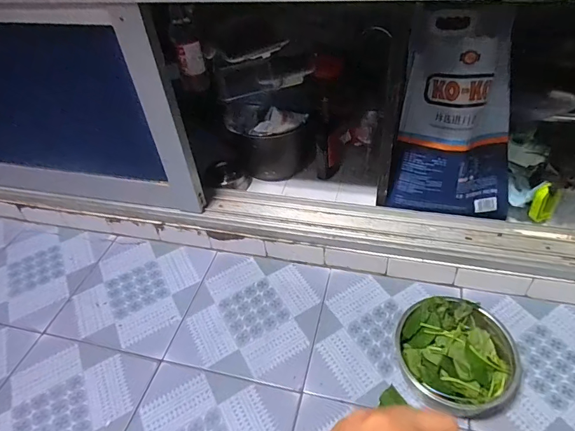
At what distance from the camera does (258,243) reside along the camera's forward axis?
97.4cm

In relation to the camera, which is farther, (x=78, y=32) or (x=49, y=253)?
(x=49, y=253)

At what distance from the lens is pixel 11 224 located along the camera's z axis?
114.3 centimetres

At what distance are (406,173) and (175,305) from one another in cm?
60.8

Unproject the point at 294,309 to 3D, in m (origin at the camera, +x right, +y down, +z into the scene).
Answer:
(0.016, 0.210, 0.891)

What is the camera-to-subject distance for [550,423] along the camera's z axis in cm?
67.7

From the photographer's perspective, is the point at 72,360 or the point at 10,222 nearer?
the point at 72,360

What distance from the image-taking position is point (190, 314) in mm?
905

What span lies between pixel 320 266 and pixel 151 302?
0.406 meters

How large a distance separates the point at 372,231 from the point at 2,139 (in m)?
0.987

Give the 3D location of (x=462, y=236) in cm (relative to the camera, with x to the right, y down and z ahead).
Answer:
(37.9, 4.6, 84.1)

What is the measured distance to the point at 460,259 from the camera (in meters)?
0.849

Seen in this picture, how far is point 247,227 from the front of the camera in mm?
972

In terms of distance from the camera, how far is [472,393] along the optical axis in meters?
0.693

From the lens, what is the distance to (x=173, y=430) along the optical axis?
0.737 m

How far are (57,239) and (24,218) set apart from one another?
160 mm

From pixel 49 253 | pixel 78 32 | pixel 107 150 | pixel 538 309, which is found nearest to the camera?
pixel 538 309

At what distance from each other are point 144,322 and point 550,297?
2.888ft

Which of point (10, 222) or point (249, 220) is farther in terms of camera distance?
point (10, 222)

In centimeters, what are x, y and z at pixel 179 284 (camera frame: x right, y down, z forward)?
(-26.0, 16.6, 96.3)

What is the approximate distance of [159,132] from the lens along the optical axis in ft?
2.734

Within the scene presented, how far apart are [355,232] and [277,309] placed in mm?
247

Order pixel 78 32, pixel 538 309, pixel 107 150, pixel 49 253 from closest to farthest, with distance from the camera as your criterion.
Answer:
pixel 538 309 < pixel 78 32 < pixel 49 253 < pixel 107 150
